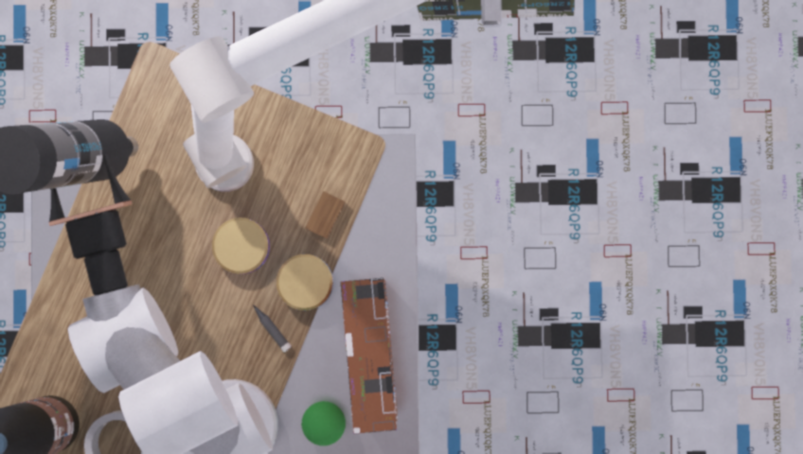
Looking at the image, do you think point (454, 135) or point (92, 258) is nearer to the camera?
point (92, 258)

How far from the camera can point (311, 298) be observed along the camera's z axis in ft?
7.07

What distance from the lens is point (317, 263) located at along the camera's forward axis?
215.8 cm

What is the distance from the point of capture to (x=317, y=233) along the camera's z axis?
2.17 meters

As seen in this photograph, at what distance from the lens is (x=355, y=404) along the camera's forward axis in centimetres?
189.3

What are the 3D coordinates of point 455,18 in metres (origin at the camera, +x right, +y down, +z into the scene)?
(0.076, -0.291, 2.000)

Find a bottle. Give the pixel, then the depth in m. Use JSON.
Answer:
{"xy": [61, 154], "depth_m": 1.872}

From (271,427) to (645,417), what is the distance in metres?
0.97

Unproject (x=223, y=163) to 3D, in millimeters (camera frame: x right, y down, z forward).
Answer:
(-250, -89, 2007)

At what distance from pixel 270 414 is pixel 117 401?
0.24m

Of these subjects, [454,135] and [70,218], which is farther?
[454,135]

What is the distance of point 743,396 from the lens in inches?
111.66

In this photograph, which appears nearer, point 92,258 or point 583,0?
point 92,258

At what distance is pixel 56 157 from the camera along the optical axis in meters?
1.86

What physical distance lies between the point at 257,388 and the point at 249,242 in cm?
22.0

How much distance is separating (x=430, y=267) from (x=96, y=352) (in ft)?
3.37

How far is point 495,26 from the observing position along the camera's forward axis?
1.83 metres

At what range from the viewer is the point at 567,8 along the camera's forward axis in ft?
6.43
